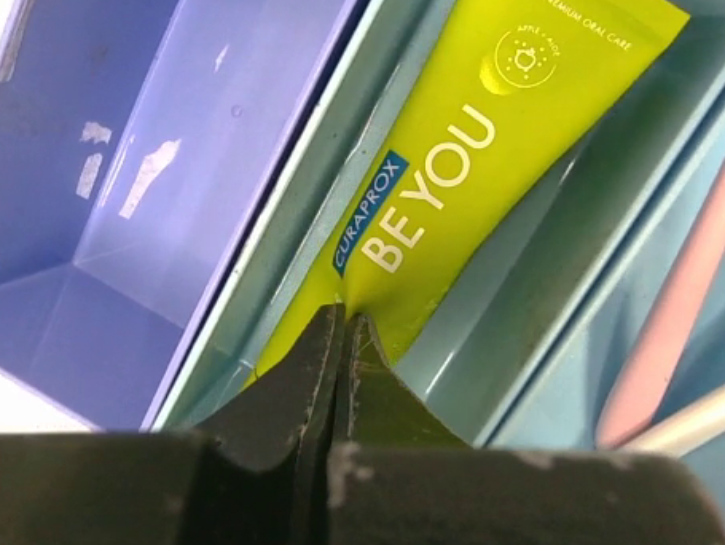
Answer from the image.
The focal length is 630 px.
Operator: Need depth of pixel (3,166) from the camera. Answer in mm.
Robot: Approximately 174 millimetres
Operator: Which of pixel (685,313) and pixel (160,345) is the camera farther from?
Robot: Pixel (160,345)
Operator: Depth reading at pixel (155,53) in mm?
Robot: Approximately 209 millimetres
